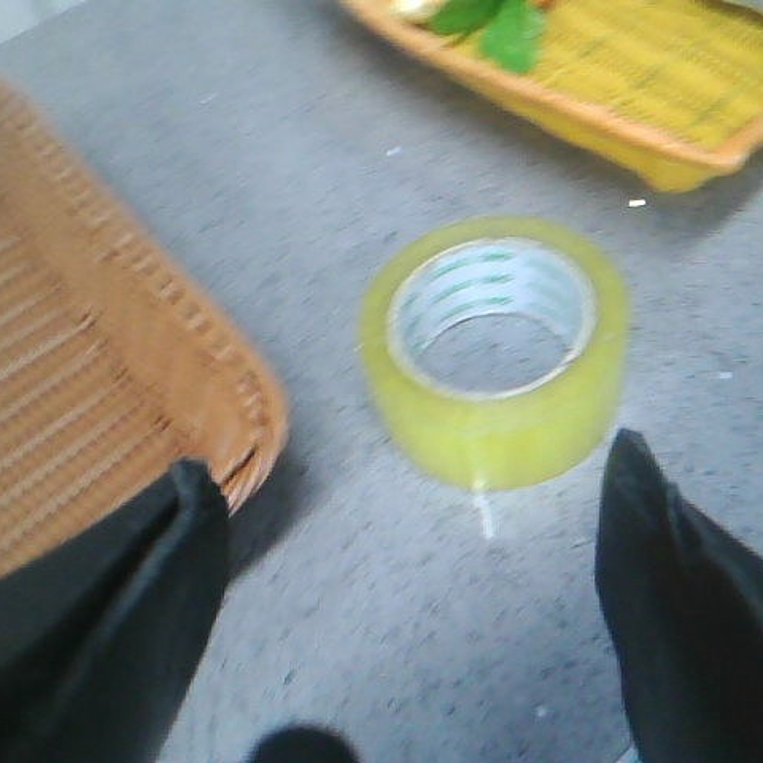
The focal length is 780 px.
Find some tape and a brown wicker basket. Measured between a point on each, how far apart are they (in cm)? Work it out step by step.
Tape: pixel (488, 266), depth ≈ 35.0 cm
Brown wicker basket: pixel (80, 366), depth ≈ 37.6 cm
Offset across the image ≈ 19.9 cm
Depth offset = 37.6 − 35.0 = 2.6 cm
Straight-line distance = √(offset across the image² + depth offset²) = √(19.9² + 2.6²) = 20.1 cm
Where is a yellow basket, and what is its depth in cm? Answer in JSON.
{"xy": [673, 88], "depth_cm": 44.2}
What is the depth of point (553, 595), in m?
0.292
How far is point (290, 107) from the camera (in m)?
0.499
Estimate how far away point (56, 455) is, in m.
0.347
